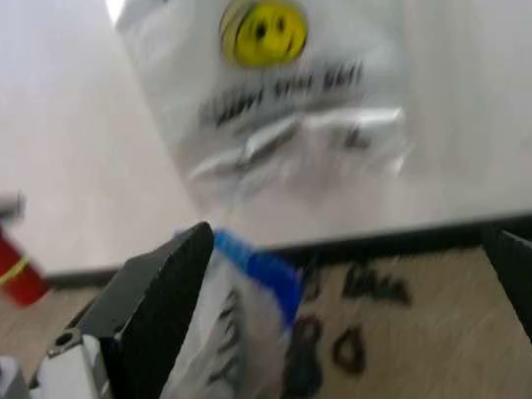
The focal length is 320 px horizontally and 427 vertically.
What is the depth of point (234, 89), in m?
0.433
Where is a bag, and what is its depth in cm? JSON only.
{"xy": [271, 84], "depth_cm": 44.4}
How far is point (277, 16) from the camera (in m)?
0.389
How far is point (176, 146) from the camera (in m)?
0.443
